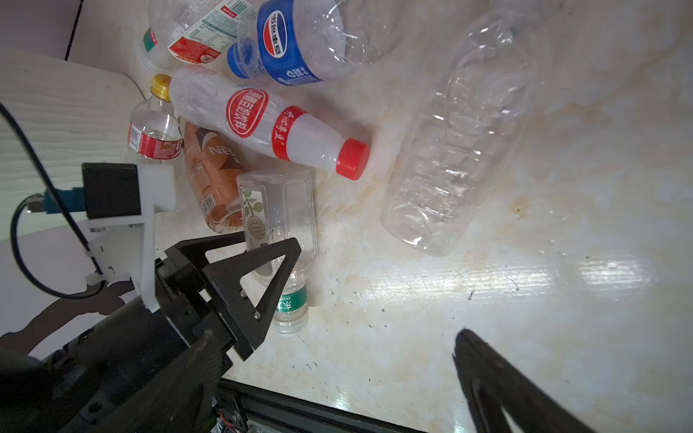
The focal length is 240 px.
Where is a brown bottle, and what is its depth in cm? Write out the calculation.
Location: (213, 164)
Edges: (188, 178), (242, 171)
Size in pixels = √((242 − 188)² + (178 − 171)²) = 54 px
Real size ≈ 5.7 cm
Depth = focal length × real size ÷ size in pixels = 240 × 5.7 ÷ 54 = 25.3 cm
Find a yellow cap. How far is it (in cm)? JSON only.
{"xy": [162, 80], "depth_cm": 29.7}
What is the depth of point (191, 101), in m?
0.234
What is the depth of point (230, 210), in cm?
24.8
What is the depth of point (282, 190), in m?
0.216
